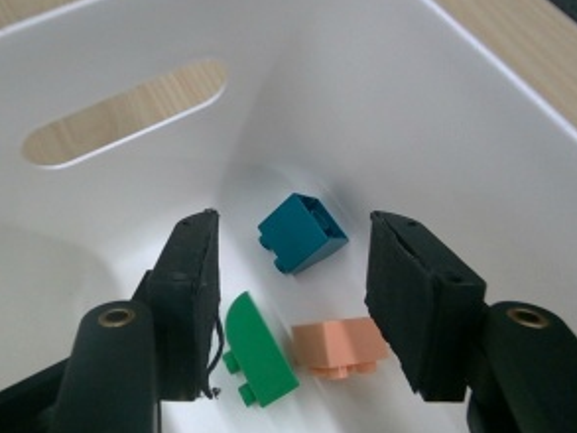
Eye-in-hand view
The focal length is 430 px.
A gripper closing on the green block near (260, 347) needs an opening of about 2.1 cm.
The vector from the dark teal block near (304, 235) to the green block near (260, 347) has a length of 5.9 cm.
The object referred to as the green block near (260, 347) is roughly 4.7 cm long.
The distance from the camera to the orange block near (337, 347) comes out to 19.1 cm.
